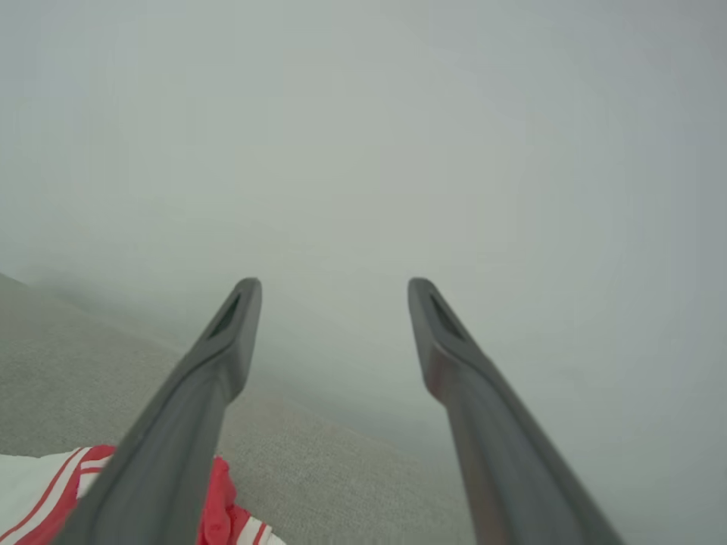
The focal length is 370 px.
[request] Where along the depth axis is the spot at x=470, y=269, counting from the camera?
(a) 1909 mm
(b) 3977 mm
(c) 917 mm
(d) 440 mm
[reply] d
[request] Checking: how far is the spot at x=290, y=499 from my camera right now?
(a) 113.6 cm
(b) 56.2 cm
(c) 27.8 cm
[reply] c
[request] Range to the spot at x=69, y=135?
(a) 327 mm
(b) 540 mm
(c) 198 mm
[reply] b
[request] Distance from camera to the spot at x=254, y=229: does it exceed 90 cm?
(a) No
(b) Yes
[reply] a
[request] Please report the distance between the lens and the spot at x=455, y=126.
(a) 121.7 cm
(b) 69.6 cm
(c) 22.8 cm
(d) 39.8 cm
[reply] d
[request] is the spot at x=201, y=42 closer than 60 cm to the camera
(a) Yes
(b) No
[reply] a
